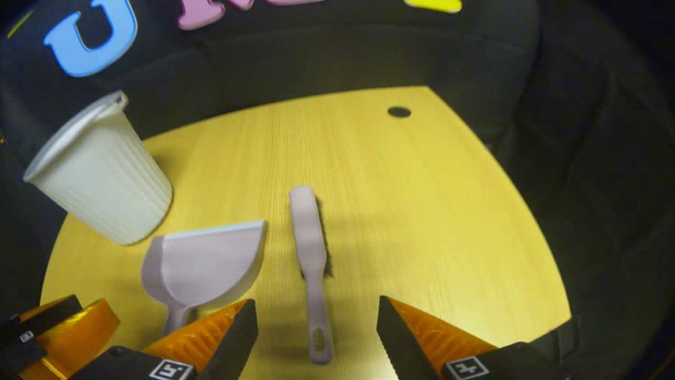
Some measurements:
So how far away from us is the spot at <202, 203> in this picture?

Approx. 39.6 cm

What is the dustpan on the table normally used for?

It is used for collecting swept-up dust and dirt.

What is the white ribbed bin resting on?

the yellow wooden table

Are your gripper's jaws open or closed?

My gripper's jaws are open.

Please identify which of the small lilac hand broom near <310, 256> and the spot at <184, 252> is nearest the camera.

The small lilac hand broom near <310, 256>

